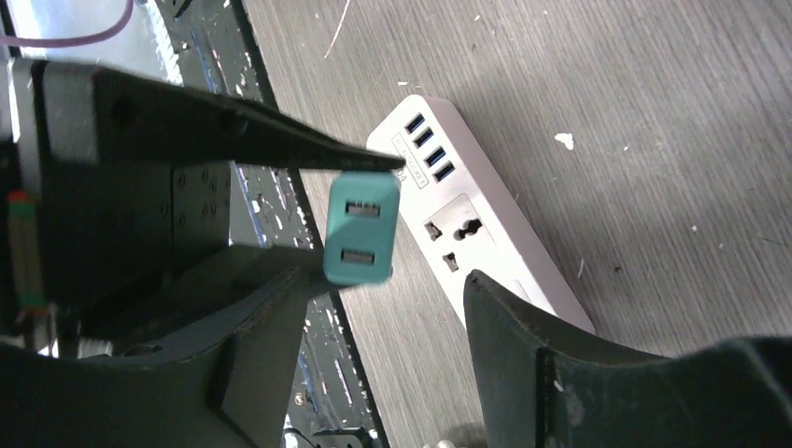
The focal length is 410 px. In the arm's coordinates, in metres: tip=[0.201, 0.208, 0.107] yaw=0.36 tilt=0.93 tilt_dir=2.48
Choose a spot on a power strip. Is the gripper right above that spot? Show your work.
Power strip: at (469, 226)
Spot straight below the gripper: (382, 277)
Offset right in the picture ~ 0.000 m
Offset up in the picture ~ 0.013 m
Picture right, in the arm's axes = (cos(yaw), sin(yaw)) = (cos(0.36), sin(0.36)) = (0.936, 0.352)
Picture up, in the arm's axes = (-sin(yaw), cos(yaw)) = (-0.352, 0.936)
Move = offset right * picture right + offset up * picture up = 0.000 * (0.936, 0.352) + 0.013 * (-0.352, 0.936) = (-0.005, 0.012) m
Target = tip + move = (0.201, 0.208) + (-0.005, 0.012) = (0.196, 0.220) m
Length of the move = sqrt((-0.005)**2 + 0.012**2) = 0.013 m
Lined up (within 0.02 m)? 0.013 < 0.02, so yes
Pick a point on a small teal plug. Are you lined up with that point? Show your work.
Small teal plug: at (364, 191)
Spot straight below the gripper: (382, 277)
Offset right in the picture ~ -0.005 m
Offset up in the picture ~ 0.032 m
Picture right, in the arm's axes = (cos(yaw), sin(yaw)) = (cos(0.36), sin(0.36)) = (0.936, 0.352)
Picture up, in the arm's axes = (-sin(yaw), cos(yaw)) = (-0.352, 0.936)
Move = offset right * picture right + offset up * picture up = -0.005 * (0.936, 0.352) + 0.032 * (-0.352, 0.936) = (-0.016, 0.028) m
Target = tip + move = (0.201, 0.208) + (-0.016, 0.028) = (0.185, 0.236) m
Length of the move = sqrt((-0.016)**2 + 0.028**2) = 0.032 m
Lined up (within 0.02 m)? 0.032 >= 0.02, so no
